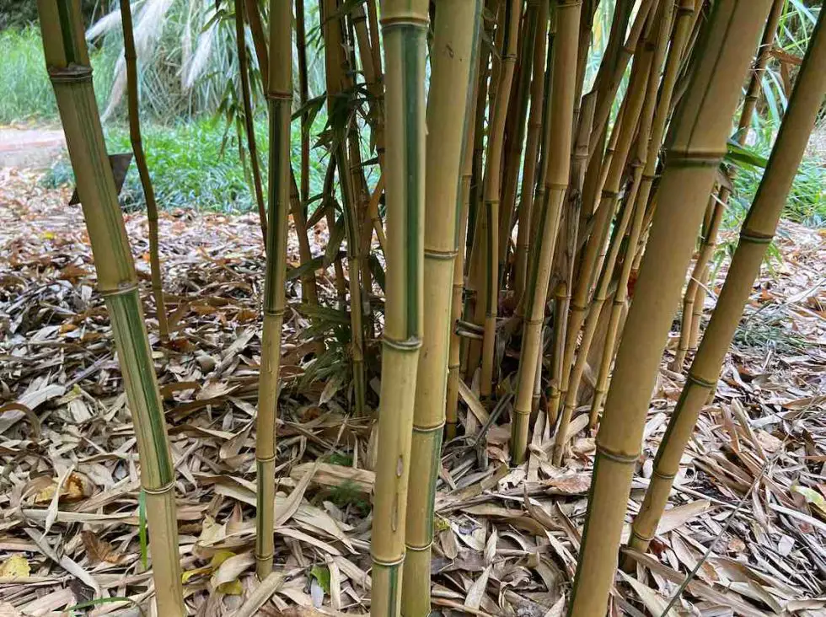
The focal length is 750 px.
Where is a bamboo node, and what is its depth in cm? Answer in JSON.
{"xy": [693, 158], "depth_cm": 66.1}
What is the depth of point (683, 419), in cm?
93.8
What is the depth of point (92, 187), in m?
0.72
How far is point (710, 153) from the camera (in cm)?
65.5
